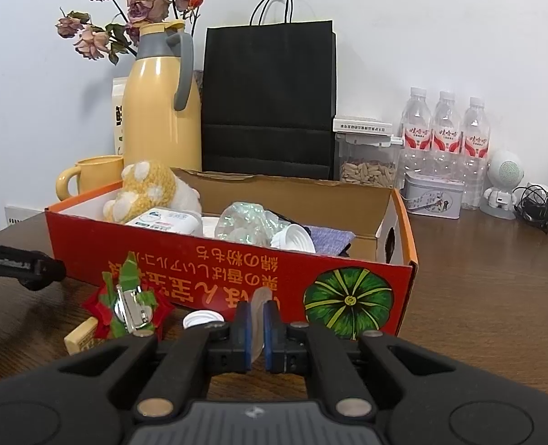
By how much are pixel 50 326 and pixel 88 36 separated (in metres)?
0.552

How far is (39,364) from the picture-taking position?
0.179 meters

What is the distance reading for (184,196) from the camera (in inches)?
15.54

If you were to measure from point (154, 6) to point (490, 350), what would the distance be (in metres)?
0.683

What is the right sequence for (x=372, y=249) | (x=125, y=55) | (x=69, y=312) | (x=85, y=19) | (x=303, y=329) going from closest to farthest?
(x=303, y=329) → (x=69, y=312) → (x=372, y=249) → (x=85, y=19) → (x=125, y=55)

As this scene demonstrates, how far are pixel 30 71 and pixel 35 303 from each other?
102.0 cm

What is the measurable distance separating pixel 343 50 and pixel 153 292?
0.612m

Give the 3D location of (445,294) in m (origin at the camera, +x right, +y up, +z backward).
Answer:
(0.170, -0.070, -0.298)

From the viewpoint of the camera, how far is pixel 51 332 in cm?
21.4

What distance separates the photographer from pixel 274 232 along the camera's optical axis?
268 mm

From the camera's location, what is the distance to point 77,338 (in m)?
0.185

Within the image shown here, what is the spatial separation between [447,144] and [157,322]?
0.593 m

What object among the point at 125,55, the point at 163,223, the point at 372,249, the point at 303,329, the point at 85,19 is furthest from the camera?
the point at 125,55

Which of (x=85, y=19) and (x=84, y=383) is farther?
(x=85, y=19)

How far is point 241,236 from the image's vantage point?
0.884 feet

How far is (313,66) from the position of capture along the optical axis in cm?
54.4

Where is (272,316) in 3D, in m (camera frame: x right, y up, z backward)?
(0.000, -0.032, -0.112)

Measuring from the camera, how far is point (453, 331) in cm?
24.2

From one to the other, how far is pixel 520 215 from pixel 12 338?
0.818 metres

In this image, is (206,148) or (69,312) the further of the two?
(206,148)

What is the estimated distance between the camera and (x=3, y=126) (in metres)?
0.932

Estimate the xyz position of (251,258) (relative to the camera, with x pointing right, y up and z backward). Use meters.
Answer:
(-0.015, -0.024, -0.222)

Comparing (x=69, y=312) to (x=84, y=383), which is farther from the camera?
(x=69, y=312)
